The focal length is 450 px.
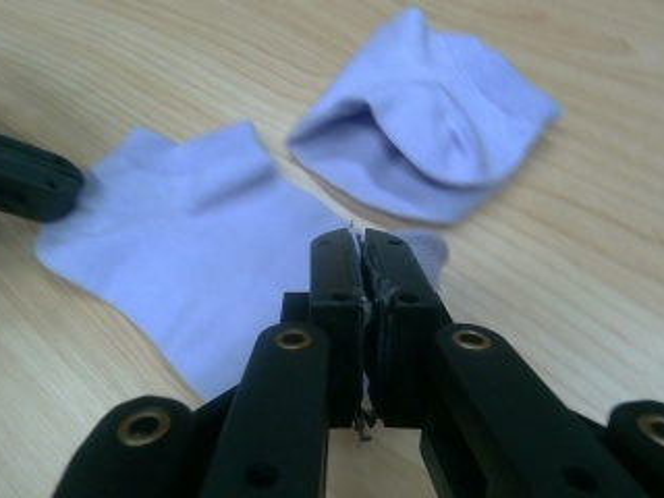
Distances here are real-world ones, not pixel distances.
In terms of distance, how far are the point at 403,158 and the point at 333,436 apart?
0.107 meters

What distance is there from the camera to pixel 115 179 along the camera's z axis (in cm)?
18.8

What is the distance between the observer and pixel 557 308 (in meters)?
0.160

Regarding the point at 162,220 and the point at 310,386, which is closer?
the point at 310,386

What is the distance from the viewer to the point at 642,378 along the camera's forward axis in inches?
5.85

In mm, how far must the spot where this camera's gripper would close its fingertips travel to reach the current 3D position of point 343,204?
74

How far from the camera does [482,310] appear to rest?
0.527 ft

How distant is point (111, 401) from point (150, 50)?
0.179m

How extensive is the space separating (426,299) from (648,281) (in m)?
0.129

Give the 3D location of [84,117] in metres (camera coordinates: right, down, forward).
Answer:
(-0.121, -0.064, 0.213)

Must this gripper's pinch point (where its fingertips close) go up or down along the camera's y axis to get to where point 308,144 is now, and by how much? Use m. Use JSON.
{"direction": "up", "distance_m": 0.051}

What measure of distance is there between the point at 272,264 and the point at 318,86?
9.8cm

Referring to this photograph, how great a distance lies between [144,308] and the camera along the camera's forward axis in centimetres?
16.2

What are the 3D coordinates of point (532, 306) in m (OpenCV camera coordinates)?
(0.070, 0.020, 0.161)

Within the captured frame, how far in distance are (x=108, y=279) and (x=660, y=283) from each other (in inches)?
7.88

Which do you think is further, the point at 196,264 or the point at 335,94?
the point at 335,94

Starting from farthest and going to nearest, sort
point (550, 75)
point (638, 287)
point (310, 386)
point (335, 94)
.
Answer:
point (550, 75) → point (335, 94) → point (638, 287) → point (310, 386)

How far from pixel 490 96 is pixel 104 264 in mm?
169

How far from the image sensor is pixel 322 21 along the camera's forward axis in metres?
0.238

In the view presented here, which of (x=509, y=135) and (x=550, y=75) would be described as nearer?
(x=509, y=135)

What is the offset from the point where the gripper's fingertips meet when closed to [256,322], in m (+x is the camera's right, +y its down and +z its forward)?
(-0.030, 0.019, 0.043)

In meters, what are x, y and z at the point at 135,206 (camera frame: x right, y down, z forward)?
(-0.080, -0.017, 0.181)

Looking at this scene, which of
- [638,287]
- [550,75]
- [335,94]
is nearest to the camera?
[638,287]

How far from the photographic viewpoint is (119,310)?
0.165 metres

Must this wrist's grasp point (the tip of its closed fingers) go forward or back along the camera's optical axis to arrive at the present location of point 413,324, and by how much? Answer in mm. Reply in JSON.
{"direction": "back", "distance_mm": 36}

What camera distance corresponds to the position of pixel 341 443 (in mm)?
142

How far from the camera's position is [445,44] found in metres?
0.211
